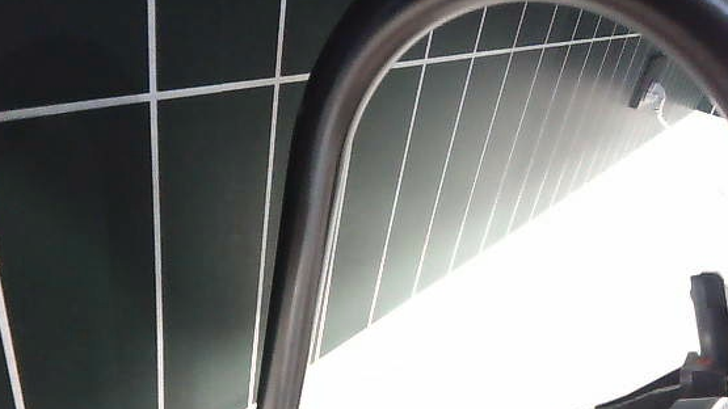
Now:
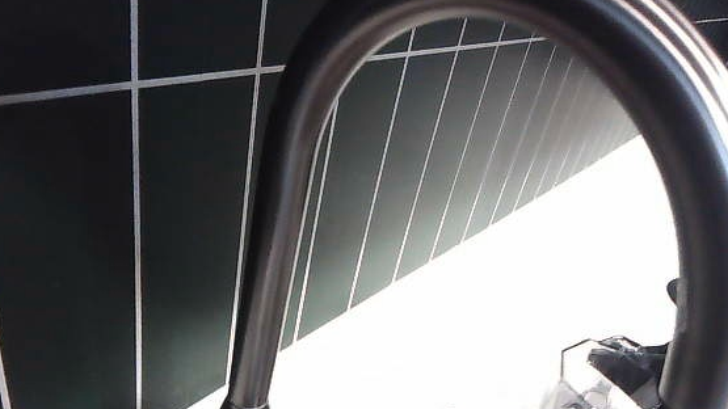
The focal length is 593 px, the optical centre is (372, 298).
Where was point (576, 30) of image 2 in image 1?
[646, 6]
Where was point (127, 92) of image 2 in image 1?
[146, 104]
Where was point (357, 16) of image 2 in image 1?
[392, 9]
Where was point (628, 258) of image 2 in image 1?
[649, 265]
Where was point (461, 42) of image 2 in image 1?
[476, 49]
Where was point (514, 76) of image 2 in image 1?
[529, 85]
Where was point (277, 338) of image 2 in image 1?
[306, 355]
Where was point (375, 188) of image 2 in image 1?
[395, 198]
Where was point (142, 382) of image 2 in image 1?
[164, 407]
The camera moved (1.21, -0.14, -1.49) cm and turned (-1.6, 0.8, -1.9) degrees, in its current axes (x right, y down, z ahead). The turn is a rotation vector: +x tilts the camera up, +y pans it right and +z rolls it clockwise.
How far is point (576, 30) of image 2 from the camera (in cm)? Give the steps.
In image 1: (646, 6)
Lens distortion: small
With the camera's turn undone = (646, 6) rotated by (1.6, -0.8, 1.9) degrees = (650, -4)
Shift in x = 650 - 576 = 74 px
Pixels from centre = 650 - 372 = 278 px
Depth = (focal length * move right - pixels from centre * move ahead) / shift = (593 * 1.21 - 278 * (-1.49)) / 74 = (717.53 - (-414.22)) / 74 = 1131.75 / 74 = 15.3 cm
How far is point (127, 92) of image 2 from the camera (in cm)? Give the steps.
In image 1: (146, 104)
Lens distortion: small
With the camera's turn undone = (146, 104) rotated by (1.6, -0.8, 1.9) degrees = (141, 77)
Shift in y = 77 - 92 = -15 px
Pixels from centre = 77 - 298 = -221 px
Depth = (focal length * move down - pixels from centre * move ahead) / shift = (593 * (-0.14) - (-221) * (-1.49)) / (-15) = (-83.02 - 329.29) / (-15) = -412.31 / (-15) = 27.5 cm
